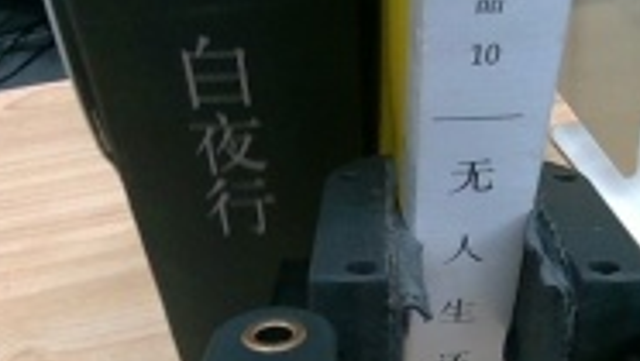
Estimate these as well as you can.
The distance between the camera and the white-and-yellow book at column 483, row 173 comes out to 8.5cm.
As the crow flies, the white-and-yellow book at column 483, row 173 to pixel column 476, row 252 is 1.1cm.
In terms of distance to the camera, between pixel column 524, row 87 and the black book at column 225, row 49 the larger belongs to the black book at column 225, row 49.
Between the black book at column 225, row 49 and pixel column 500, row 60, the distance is 3.9cm.
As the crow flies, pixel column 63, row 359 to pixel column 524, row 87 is 19.9cm.
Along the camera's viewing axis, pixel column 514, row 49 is 7.7cm out.
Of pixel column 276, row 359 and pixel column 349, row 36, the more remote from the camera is pixel column 349, row 36.
